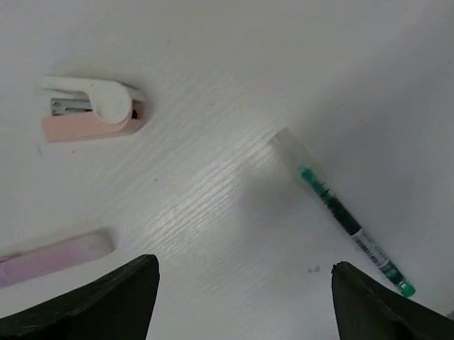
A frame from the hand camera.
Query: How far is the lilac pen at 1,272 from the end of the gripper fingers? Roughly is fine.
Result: 21 cm away.
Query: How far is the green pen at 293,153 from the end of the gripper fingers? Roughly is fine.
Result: 12 cm away.
